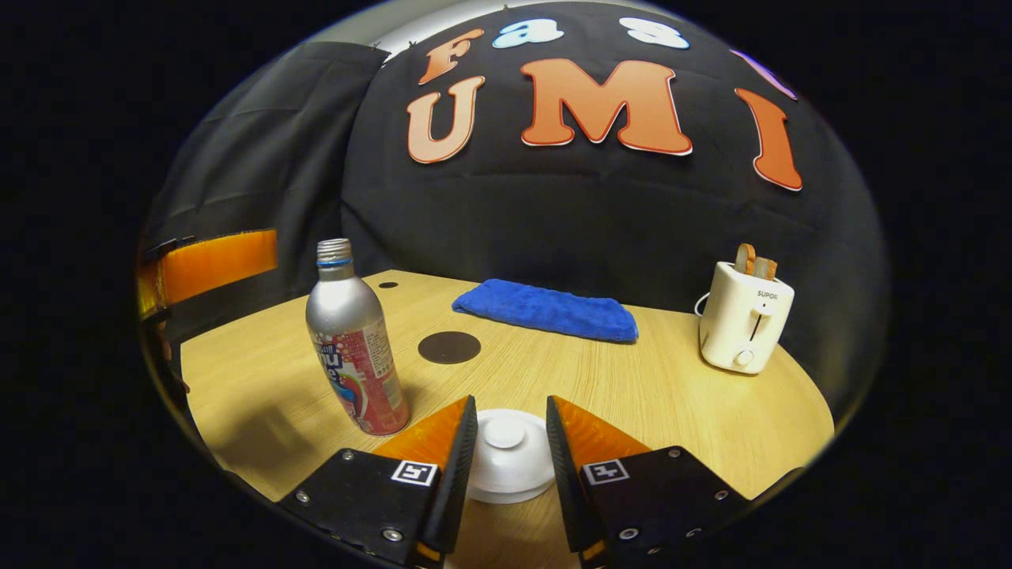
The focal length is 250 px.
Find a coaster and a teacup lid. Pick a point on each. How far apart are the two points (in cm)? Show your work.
Coaster: at (449, 347), depth ≈ 35.2 cm
Teacup lid: at (506, 463), depth ≈ 11.2 cm
Gap across the image ≈ 8.6 cm
Depth gap = 35.2 − 11.2 = 24.0 cm
Distance = √(gap across the image² + depth gap²) = √(8.6² + 24.0²) = 25.5 cm
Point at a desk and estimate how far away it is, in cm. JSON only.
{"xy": [632, 395], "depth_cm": 24.8}
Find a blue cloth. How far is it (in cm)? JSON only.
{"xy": [545, 310], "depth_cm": 46.0}
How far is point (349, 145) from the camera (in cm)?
69.0
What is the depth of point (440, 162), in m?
0.572
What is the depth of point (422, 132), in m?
0.567
